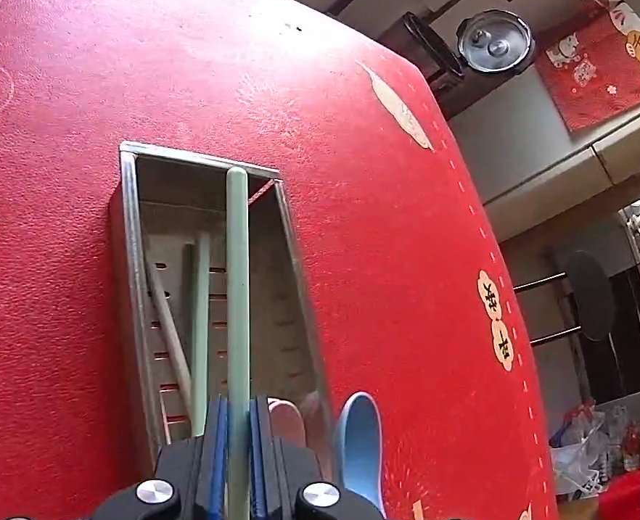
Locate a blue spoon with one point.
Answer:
(359, 448)

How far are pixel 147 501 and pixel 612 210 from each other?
2.49 metres

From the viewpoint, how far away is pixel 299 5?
0.48 meters

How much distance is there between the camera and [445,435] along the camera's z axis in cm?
33.8

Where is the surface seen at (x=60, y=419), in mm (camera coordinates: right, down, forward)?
(-109, 68, 159)

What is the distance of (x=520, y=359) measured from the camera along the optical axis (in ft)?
1.62

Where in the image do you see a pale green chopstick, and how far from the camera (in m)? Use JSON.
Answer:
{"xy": [237, 281], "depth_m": 0.140}

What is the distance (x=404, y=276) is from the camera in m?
0.38

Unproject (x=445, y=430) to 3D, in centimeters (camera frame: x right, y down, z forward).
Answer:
(10.8, 13.6, 34.1)

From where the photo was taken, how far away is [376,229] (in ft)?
1.24

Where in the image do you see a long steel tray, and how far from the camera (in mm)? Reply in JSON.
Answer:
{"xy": [128, 274], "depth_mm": 168}

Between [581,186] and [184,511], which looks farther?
[581,186]

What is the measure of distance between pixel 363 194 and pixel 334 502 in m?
0.33

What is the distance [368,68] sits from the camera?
0.52 m

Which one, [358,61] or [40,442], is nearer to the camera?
[40,442]

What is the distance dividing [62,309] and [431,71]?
125.9 centimetres

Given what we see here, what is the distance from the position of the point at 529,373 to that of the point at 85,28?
57.2cm

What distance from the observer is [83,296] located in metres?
0.19

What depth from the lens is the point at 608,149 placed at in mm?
1413

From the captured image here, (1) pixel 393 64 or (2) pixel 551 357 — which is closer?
(1) pixel 393 64
